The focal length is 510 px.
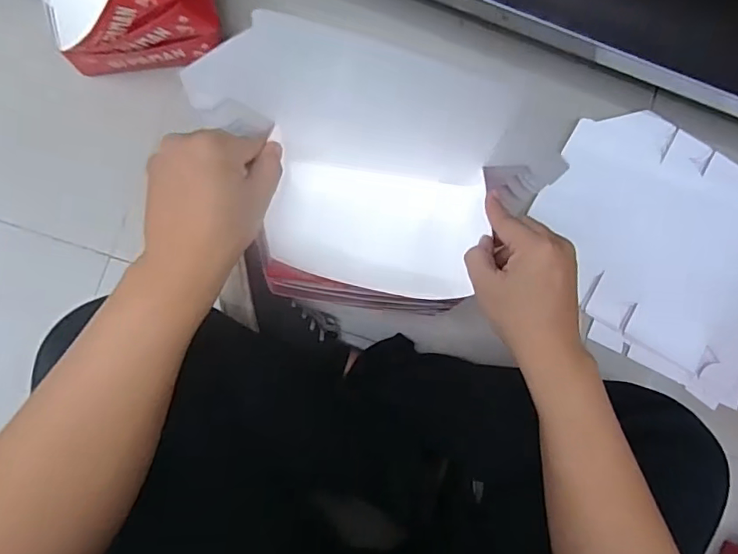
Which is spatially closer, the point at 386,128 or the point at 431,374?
the point at 431,374

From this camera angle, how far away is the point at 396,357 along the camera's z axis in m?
0.61

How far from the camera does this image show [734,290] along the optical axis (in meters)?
0.63

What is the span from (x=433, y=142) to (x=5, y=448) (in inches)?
24.52

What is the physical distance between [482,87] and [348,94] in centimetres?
19.8

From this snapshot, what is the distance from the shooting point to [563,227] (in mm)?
649

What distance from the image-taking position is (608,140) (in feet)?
2.19

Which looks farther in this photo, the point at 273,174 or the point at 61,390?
the point at 273,174

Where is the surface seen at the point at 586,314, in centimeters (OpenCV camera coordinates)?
(28.9, 5.0, 64.3)

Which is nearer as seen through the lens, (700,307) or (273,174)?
(273,174)

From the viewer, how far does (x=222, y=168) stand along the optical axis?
367mm

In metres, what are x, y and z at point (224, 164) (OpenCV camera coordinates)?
(-0.095, -0.076, 0.367)

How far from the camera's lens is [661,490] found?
460 millimetres

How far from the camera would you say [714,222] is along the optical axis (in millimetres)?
646

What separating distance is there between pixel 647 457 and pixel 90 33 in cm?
72.3

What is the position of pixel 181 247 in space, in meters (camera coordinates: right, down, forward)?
(-0.120, -0.019, 0.358)

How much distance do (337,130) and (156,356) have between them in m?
0.54

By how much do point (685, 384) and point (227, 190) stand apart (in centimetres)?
61.2

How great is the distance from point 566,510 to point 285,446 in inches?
12.71

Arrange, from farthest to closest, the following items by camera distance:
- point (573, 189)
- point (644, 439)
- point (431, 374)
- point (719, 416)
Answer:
1. point (719, 416)
2. point (573, 189)
3. point (431, 374)
4. point (644, 439)

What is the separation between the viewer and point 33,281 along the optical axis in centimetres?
94.8

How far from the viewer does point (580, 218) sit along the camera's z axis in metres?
0.65

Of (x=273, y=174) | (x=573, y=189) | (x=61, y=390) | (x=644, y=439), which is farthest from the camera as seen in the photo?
(x=573, y=189)
